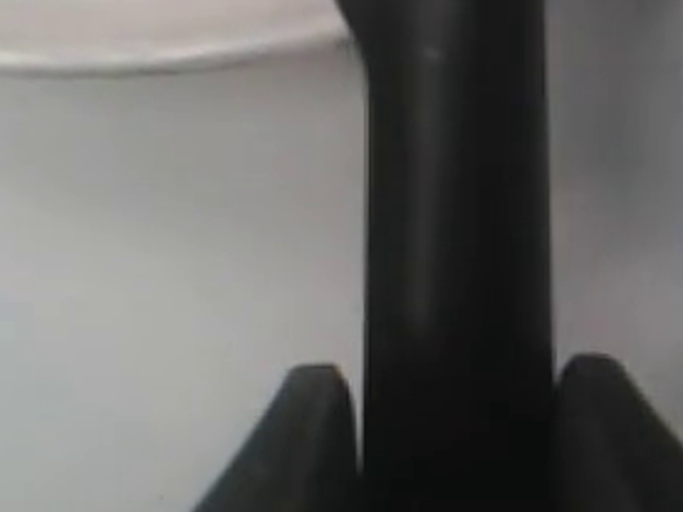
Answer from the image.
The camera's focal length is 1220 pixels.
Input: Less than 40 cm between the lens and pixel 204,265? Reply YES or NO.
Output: YES
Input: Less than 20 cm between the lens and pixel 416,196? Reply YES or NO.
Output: YES
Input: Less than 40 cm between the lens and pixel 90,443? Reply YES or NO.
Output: YES
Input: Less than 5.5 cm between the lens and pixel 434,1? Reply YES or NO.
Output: NO
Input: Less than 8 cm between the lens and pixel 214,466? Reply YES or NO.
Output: NO
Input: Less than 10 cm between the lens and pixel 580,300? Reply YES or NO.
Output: NO
